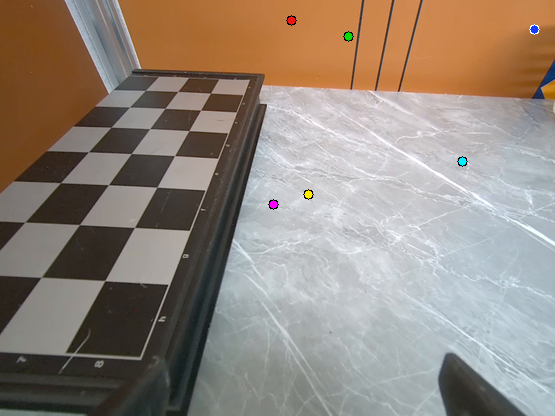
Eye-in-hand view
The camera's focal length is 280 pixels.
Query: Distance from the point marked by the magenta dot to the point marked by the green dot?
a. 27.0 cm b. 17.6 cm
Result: a. 27.0 cm
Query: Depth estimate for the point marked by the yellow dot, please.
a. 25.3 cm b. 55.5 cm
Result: a. 25.3 cm
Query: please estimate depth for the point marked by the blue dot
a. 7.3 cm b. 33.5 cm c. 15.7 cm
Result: b. 33.5 cm
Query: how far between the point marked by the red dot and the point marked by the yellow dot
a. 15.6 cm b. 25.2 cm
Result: b. 25.2 cm
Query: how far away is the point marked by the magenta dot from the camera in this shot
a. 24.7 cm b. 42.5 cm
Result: a. 24.7 cm
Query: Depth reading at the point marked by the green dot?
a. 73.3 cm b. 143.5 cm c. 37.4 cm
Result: c. 37.4 cm
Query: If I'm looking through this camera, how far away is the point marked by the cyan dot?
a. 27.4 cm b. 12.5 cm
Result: a. 27.4 cm
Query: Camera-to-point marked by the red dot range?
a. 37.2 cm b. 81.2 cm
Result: a. 37.2 cm
